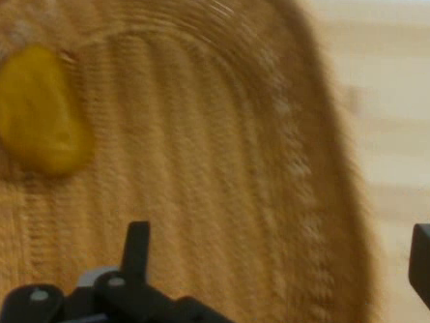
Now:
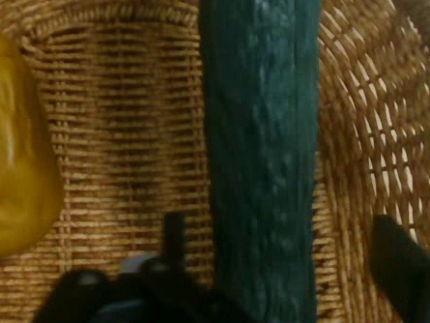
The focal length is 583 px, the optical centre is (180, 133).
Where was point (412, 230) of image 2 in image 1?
[297, 133]
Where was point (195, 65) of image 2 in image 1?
[168, 57]
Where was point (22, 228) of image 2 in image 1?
[75, 154]
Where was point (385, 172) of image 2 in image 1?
[281, 104]
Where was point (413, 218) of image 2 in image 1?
[297, 126]
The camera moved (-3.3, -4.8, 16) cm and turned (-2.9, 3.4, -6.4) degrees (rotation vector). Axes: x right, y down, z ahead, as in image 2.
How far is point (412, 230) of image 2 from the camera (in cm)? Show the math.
Same point in image 1: (297, 133)
Lens distortion: small
Without the rotation = (297, 133) rotated by (2.9, -3.4, 6.4) degrees = (262, 115)
Parallax in x = 262 - 412 = -150 px
Pixels from centre = 262 - 180 = 82 px
Depth = (focal length · move right - pixels from centre · move ahead) / parallax = (583 · (-3.3) - 82 · 16) / (-150) = (-1923.9 - 1312) / (-150) = -3235.9 / (-150) = 21.6 cm
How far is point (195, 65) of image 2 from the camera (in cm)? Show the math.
Same point in image 1: (168, 57)
Lens distortion: small
Without the rotation = (168, 57) rotated by (2.9, -3.4, 6.4) degrees = (143, 24)
Parallax in x = 143 - 195 = -52 px
Pixels from centre = 143 - 180 = -37 px
Depth = (focal length · move right - pixels from centre · move ahead) / parallax = (583 · (-3.3) - (-37) · 16) / (-52) = (-1923.9 - (-592)) / (-52) = -1331.9 / (-52) = 25.6 cm
